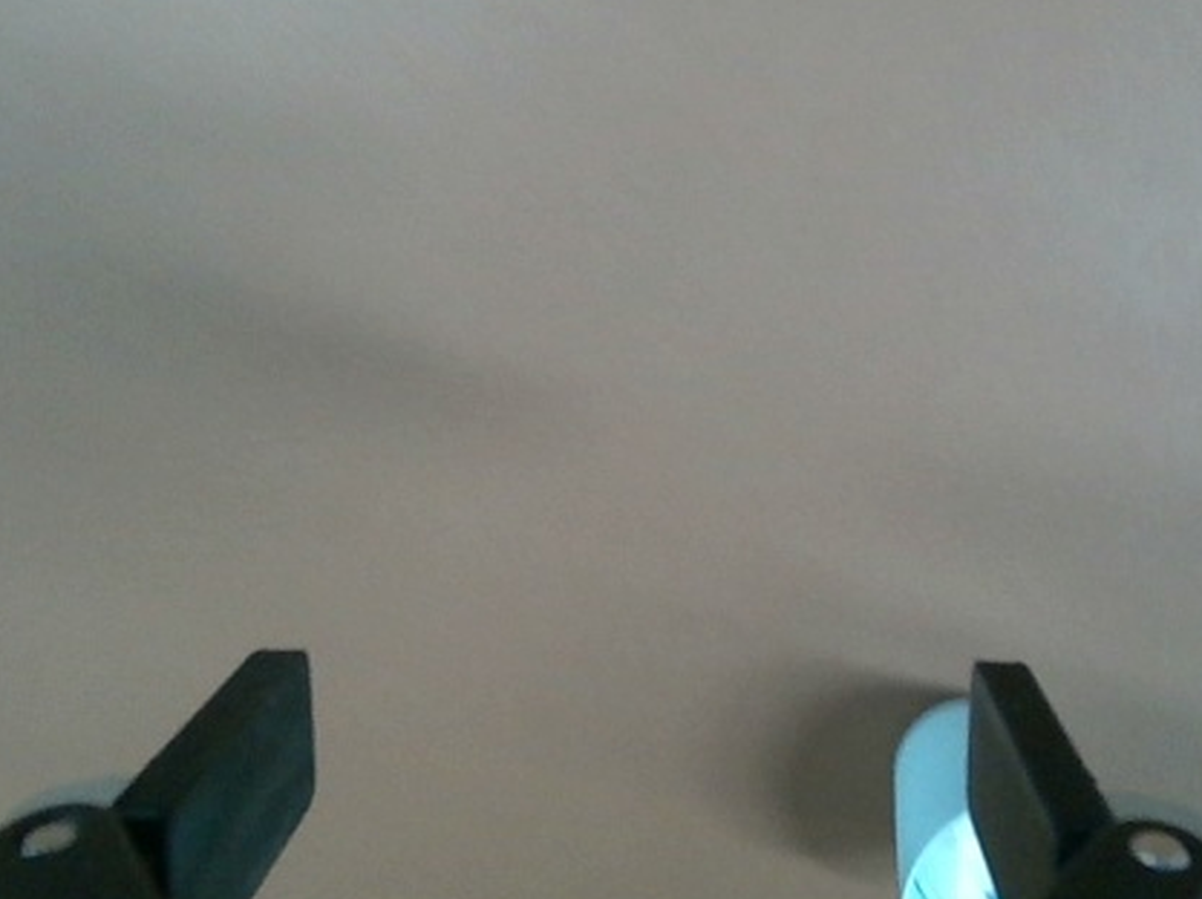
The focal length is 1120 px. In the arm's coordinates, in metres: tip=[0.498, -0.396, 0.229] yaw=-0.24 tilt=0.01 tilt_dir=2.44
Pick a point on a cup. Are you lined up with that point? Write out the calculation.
Cup: at (935, 842)
Spot straight below the gripper: (691, 420)
Offset right in the image ≈ 0.069 m
Offset up in the image ≈ -0.107 m
Image right, in the arm's axes = (cos(yaw), sin(yaw)) = (cos(-0.24), sin(-0.24)) = (0.971, -0.238)
Image up, in the arm's axes = (-sin(yaw), cos(yaw)) = (0.238, 0.971)
Move = offset right * image right + offset up * image up = 0.069 * (0.971, -0.238) + (-0.107) * (0.238, 0.971) = (0.042, -0.120) m
New position = tip + move = (0.498, -0.396) + (0.042, -0.120) = (0.540, -0.516) m
Length of the move = sqrt(0.042^2 + (-0.120)^2) = 0.127 m
Lined up (within 0.02 m)? 0.127 >= 0.02, so no
